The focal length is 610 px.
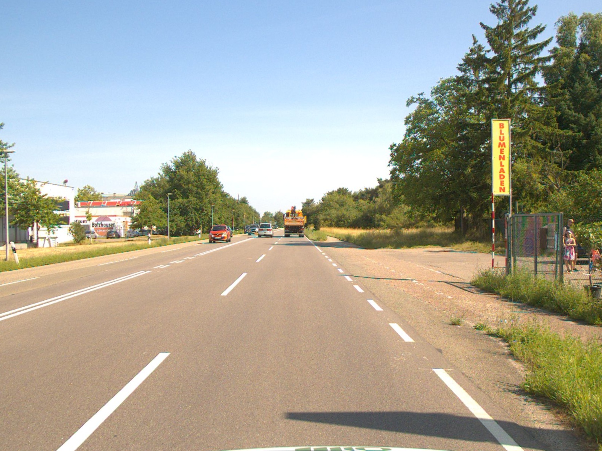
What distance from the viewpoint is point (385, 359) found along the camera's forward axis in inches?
273

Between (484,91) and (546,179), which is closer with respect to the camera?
(546,179)

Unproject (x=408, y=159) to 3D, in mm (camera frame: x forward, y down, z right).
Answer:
(45433, -4760, 8026)

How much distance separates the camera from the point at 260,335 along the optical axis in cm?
841

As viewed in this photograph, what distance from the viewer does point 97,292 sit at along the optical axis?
13.5m

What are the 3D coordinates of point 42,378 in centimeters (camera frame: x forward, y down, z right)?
(609, 145, -257)

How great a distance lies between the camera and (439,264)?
25.5 metres

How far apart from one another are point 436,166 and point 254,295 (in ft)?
106

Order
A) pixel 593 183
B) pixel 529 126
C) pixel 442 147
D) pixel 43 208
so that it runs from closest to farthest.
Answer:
pixel 593 183, pixel 529 126, pixel 442 147, pixel 43 208

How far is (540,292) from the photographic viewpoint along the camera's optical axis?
12.4 metres

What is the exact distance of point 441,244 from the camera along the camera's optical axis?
132 feet

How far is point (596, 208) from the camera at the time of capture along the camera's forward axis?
30144mm

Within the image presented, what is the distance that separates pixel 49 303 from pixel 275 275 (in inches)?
308

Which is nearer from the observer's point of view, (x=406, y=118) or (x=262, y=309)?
(x=262, y=309)

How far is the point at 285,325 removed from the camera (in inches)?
362

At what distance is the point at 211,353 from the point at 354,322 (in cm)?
293

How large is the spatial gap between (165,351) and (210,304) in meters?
4.19

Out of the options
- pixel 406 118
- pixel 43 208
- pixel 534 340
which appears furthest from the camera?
pixel 43 208

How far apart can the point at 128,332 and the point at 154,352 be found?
1.53 meters

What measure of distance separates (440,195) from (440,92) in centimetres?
735

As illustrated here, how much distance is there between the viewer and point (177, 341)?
802 centimetres

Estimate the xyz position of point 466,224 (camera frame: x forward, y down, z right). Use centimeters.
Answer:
(4929, -7, 1350)
